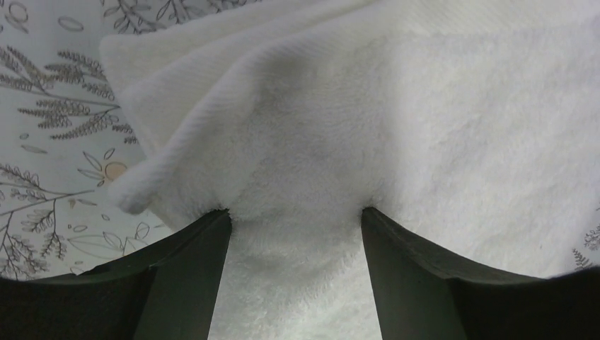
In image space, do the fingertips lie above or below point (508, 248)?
above
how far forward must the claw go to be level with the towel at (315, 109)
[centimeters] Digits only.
2.5
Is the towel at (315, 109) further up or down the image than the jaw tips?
up
